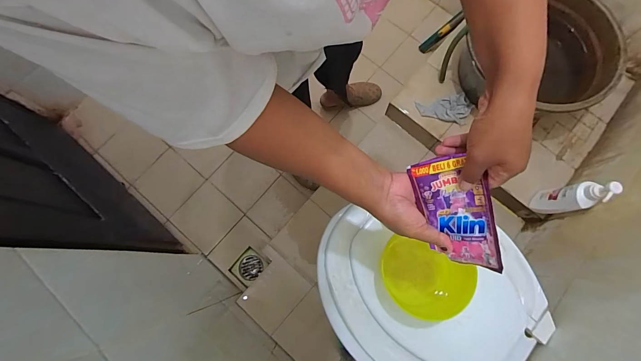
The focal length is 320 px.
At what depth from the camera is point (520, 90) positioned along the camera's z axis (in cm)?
28.5

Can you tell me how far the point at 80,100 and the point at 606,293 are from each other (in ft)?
6.070

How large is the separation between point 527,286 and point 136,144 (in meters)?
1.360

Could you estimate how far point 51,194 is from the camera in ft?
3.312

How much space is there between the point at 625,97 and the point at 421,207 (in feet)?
3.922

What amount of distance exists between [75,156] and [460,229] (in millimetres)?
1343

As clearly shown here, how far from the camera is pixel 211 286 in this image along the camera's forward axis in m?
1.077

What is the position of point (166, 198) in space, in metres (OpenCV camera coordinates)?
(-0.571, 0.065, 1.175)

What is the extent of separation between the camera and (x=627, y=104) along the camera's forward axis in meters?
1.030

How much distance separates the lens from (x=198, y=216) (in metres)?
1.117

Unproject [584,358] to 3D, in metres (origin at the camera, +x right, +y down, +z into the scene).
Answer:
(0.438, 0.296, 0.525)

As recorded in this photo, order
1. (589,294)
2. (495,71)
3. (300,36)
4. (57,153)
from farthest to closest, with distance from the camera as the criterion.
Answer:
(57,153) > (589,294) > (495,71) > (300,36)

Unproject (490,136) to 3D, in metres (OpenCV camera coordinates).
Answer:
(0.164, -0.042, 0.304)

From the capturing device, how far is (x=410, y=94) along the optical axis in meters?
1.079

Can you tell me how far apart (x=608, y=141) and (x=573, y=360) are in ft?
2.431

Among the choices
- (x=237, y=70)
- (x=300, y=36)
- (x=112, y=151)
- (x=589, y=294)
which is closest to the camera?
(x=300, y=36)

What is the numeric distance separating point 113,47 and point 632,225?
94.2cm

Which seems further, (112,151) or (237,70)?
(112,151)

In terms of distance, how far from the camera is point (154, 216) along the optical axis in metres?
1.147

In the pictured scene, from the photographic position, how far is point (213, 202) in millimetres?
1118

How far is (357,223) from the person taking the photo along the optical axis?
66.6 cm

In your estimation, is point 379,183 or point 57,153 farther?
point 57,153

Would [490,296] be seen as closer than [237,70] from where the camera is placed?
No
